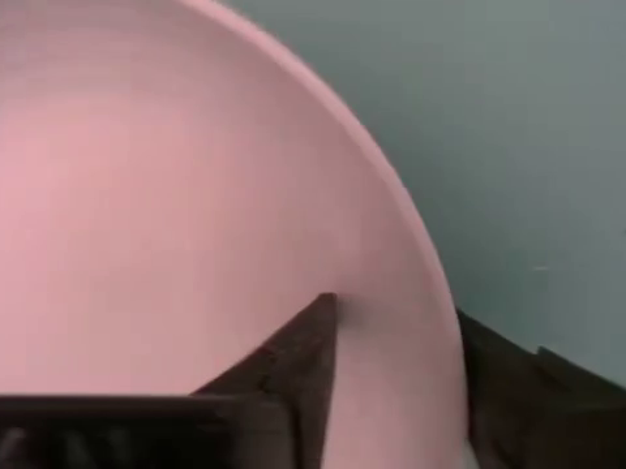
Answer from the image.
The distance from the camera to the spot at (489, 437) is 7.3 cm.
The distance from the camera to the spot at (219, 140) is 10.0 cm.
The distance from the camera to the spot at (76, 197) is 11.2 cm.
